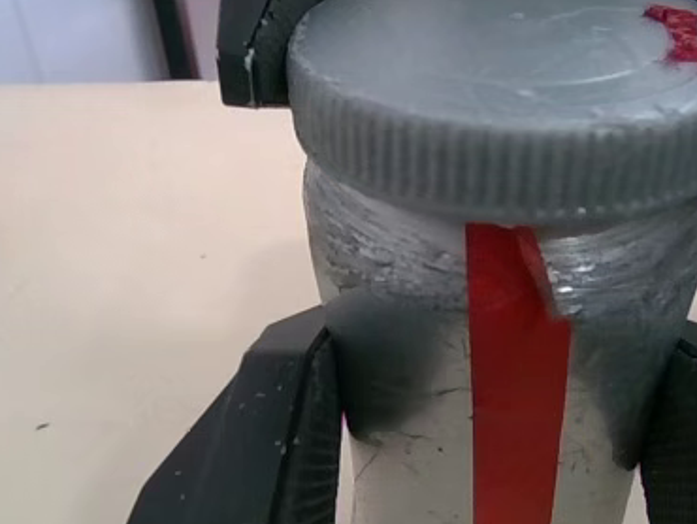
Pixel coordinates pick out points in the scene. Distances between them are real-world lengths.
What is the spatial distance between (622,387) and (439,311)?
0.073ft

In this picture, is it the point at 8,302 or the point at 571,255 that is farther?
the point at 8,302

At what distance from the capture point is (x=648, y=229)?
6.6 centimetres

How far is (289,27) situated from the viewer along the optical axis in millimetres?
90

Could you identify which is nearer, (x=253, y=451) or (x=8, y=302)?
(x=253, y=451)

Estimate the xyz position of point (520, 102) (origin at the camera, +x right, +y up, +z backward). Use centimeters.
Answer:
(1.5, 1.4, -6.3)

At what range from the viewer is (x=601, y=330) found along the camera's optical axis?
69 millimetres

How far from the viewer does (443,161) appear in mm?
62

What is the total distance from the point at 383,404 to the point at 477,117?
0.04 meters

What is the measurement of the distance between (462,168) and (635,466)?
5.3 centimetres

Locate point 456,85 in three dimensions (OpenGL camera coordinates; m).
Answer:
(0.010, 0.016, -0.066)

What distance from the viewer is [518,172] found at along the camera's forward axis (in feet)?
0.20

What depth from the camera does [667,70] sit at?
2.66 inches

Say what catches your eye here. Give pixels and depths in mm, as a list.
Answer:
- jar (488, 470): 79 mm

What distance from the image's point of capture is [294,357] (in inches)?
3.17

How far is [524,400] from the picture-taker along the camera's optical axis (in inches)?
2.86
